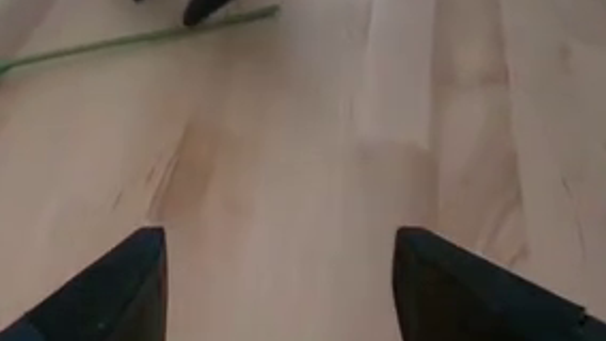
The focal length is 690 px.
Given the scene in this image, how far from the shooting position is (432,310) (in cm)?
9.4

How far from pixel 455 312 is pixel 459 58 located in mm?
400

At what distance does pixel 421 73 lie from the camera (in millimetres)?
449

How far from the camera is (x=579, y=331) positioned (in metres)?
0.076

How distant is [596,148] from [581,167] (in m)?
0.023

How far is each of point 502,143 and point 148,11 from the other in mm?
235

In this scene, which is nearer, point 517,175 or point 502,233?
point 502,233

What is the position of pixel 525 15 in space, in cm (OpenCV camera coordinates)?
(16.0, -11.3, 51.8)

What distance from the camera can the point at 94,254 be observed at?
31.5 cm

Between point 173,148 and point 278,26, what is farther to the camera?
point 278,26

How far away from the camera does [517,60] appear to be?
47.9 cm

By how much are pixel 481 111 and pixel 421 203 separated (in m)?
0.092

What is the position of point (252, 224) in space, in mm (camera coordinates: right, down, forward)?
(-26, 27, 344)

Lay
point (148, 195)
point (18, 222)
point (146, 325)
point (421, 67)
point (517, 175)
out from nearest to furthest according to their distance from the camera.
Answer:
1. point (146, 325)
2. point (18, 222)
3. point (148, 195)
4. point (517, 175)
5. point (421, 67)

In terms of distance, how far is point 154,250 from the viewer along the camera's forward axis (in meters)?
0.094

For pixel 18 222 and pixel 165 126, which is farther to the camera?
pixel 165 126

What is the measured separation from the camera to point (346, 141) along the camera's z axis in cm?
39.6

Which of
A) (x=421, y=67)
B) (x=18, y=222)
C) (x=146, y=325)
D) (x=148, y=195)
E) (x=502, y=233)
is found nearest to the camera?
(x=146, y=325)

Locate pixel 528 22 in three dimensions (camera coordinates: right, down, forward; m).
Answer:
(0.159, -0.107, 0.512)

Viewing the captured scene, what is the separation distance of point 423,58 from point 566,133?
0.320ft

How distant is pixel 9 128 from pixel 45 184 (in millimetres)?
45

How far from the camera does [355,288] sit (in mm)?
331

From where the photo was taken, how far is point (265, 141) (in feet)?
1.261
